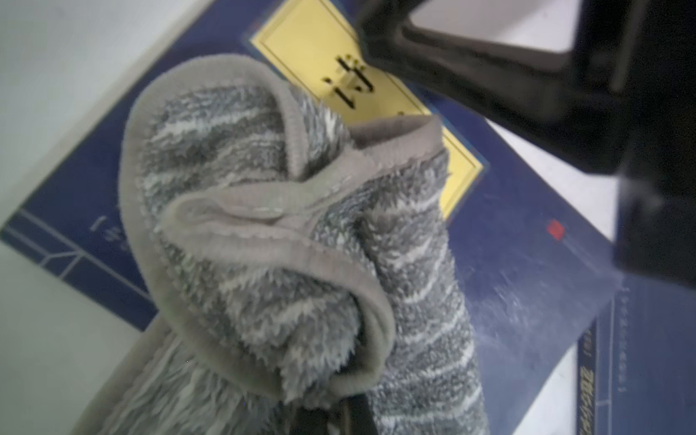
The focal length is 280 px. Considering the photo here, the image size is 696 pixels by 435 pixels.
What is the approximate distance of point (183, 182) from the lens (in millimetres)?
75

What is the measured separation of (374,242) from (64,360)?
0.331 feet

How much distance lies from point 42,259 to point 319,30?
0.368 ft

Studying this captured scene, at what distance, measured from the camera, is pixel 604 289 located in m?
0.14

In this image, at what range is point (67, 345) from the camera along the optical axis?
0.08 metres

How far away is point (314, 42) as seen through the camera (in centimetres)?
9.9

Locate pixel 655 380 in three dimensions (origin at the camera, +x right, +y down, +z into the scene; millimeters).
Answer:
(157, 78, 150)

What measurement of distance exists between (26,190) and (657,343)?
0.27 m

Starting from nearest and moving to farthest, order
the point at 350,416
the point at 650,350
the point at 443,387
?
the point at 350,416, the point at 443,387, the point at 650,350

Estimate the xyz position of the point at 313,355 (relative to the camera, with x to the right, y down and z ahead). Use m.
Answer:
(-0.009, 0.033, 0.071)

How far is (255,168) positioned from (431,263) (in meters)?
0.06

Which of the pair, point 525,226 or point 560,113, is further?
point 525,226

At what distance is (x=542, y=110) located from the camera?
0.272ft

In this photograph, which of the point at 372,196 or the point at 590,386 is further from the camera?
the point at 590,386

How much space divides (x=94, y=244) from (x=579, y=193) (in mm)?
197

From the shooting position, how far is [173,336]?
83mm

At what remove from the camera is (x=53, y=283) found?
80mm

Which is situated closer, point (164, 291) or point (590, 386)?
point (164, 291)

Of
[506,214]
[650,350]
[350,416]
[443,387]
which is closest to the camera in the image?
[350,416]

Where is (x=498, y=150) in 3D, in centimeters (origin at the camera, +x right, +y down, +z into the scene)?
(6.5, -2.7, 12.3)

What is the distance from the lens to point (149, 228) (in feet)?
0.25

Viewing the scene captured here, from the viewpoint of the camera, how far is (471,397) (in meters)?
0.09

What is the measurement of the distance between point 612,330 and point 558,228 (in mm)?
56
